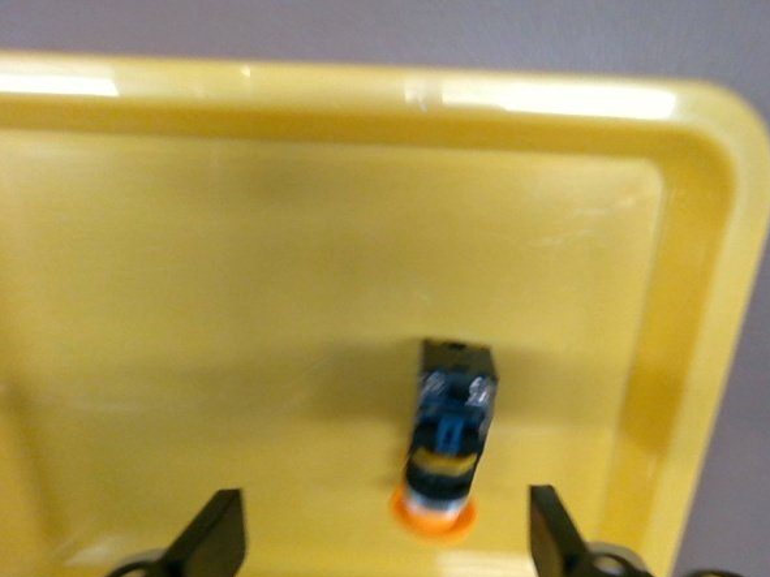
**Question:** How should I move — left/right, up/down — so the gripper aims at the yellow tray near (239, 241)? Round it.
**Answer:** Left by 0.06 m; up by 0.08 m

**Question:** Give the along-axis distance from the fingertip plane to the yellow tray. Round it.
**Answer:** About 0.05 m

